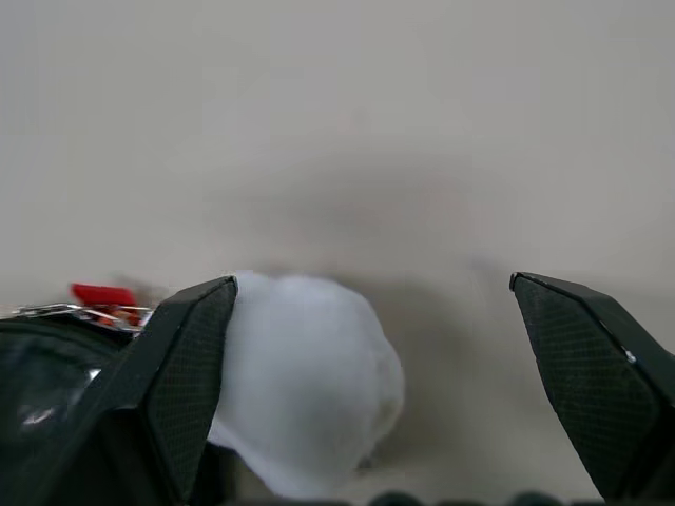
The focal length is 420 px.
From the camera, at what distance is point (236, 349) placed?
8.8 cm

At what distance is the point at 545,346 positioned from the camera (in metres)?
0.089

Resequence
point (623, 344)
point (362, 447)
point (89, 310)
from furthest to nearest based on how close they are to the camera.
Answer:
1. point (89, 310)
2. point (362, 447)
3. point (623, 344)

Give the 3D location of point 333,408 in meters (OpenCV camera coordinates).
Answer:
(0.000, 0.034, 0.090)

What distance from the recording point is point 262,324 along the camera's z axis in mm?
92

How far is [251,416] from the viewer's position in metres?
0.085

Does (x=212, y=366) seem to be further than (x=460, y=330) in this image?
No

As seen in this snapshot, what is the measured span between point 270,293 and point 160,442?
4.2cm

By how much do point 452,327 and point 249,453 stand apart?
0.205 feet

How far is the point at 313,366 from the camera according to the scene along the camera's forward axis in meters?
0.092

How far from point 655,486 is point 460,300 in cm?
6.3

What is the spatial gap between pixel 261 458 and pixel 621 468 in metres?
0.064

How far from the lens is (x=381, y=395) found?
0.098m

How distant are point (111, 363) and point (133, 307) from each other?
0.074m

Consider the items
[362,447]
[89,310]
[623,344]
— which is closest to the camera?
[623,344]

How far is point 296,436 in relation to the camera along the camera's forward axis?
85 millimetres

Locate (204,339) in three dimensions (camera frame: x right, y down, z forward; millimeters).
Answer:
(-24, 16, 78)

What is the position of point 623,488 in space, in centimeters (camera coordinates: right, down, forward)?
(4.6, 3.7, 6.5)

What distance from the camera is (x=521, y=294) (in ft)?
0.327

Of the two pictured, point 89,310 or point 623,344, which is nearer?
point 623,344

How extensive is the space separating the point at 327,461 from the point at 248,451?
17mm

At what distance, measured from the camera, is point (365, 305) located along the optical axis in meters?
0.107
